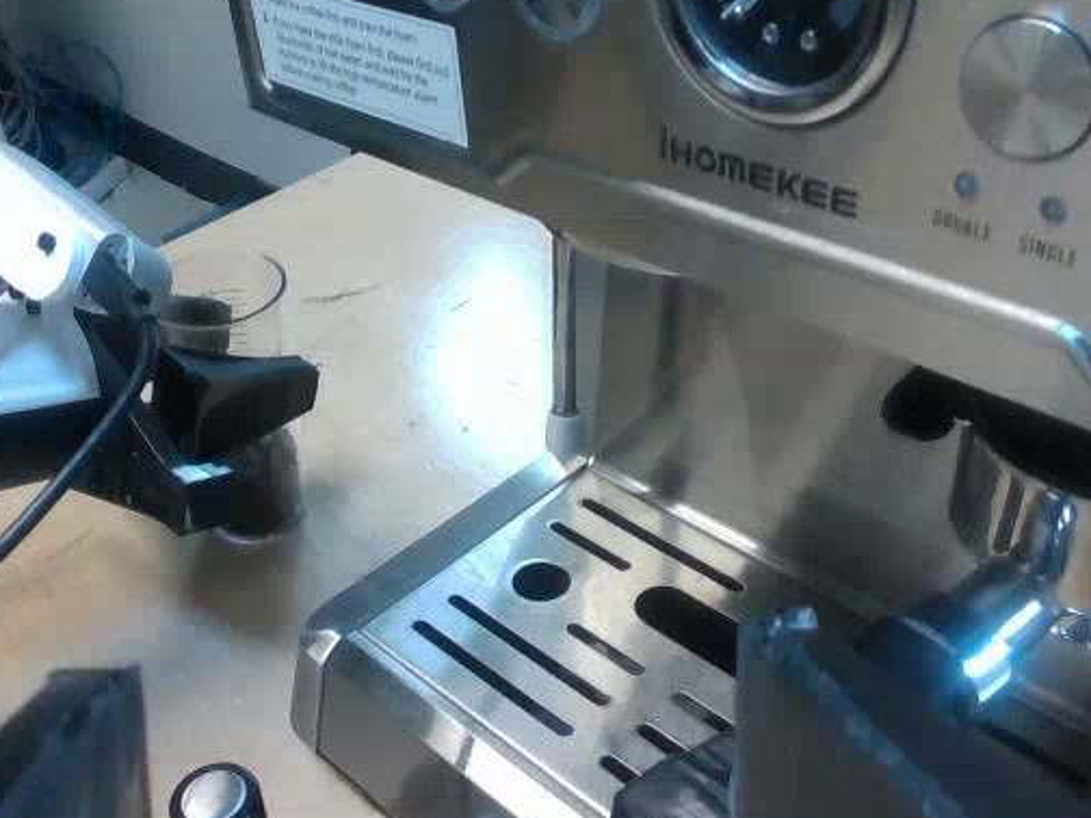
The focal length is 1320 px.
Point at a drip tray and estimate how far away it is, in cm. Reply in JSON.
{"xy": [520, 665], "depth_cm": 39.9}
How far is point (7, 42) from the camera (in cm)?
267.5
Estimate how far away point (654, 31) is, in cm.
21.7
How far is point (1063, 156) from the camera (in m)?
0.17
